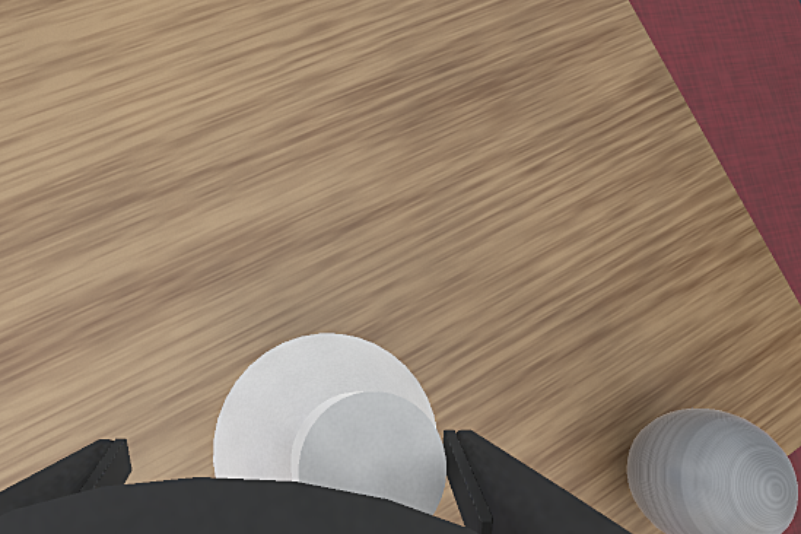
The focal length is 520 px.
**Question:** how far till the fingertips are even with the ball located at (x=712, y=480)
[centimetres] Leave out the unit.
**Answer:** 8.4

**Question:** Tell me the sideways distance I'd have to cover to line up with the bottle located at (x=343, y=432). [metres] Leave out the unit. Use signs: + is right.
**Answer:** +0.012

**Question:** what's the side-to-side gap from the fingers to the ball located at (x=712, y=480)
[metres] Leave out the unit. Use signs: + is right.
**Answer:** +0.174

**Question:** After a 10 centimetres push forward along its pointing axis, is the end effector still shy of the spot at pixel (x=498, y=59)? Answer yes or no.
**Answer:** yes

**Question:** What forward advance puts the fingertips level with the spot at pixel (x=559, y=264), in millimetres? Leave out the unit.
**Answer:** 182

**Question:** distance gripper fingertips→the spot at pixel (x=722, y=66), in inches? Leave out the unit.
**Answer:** 15.6

